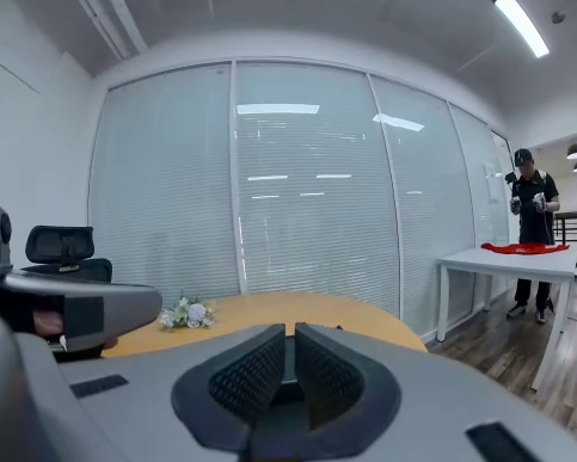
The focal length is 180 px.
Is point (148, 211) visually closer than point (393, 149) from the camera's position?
Yes

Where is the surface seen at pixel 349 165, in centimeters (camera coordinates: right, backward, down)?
(38.9, -109.4, -42.3)

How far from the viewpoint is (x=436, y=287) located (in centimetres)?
118.3

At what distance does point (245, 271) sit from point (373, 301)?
0.844 meters

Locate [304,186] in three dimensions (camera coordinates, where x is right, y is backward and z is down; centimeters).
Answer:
(9.1, -104.3, -26.0)

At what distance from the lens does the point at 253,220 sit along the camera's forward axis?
99.4 centimetres

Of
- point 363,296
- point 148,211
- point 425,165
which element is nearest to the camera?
point 148,211

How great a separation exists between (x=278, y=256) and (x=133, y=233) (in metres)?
0.878

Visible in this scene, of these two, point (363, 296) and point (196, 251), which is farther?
point (363, 296)

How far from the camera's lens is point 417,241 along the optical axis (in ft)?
3.786

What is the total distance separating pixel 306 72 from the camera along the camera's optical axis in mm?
1086

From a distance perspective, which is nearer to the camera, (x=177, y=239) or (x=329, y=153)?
(x=177, y=239)

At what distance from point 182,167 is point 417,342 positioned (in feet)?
4.196

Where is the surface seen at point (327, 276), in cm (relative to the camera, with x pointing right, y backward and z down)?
(23.5, -104.2, 27.0)

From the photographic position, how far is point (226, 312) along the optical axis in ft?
2.198

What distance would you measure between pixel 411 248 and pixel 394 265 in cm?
19.1

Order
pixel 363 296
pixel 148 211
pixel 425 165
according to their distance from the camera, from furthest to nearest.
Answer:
pixel 425 165
pixel 363 296
pixel 148 211

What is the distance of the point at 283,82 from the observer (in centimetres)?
105.5

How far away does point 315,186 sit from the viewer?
1.054 meters

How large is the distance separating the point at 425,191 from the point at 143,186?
1933 mm

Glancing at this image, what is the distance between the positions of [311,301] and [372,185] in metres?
0.841

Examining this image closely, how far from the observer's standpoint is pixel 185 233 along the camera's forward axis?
0.928m

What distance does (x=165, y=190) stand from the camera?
3.011 ft
